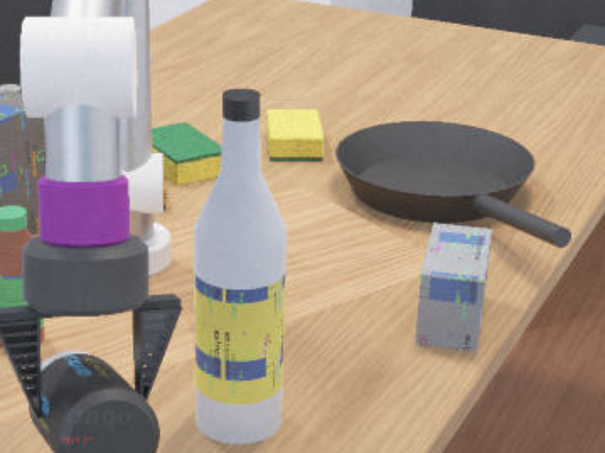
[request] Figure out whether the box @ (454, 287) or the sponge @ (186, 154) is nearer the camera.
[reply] The box
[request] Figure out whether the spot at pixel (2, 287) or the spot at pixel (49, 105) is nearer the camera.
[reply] The spot at pixel (49, 105)
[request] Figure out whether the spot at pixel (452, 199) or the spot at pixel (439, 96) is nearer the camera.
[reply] The spot at pixel (452, 199)
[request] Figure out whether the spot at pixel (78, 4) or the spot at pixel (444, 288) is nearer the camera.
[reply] The spot at pixel (78, 4)
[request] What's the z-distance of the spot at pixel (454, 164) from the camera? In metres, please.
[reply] 1.7 metres
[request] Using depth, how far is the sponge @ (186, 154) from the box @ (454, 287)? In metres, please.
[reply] 0.5 metres
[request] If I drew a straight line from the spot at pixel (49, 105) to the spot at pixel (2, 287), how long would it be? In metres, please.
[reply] 0.4 metres
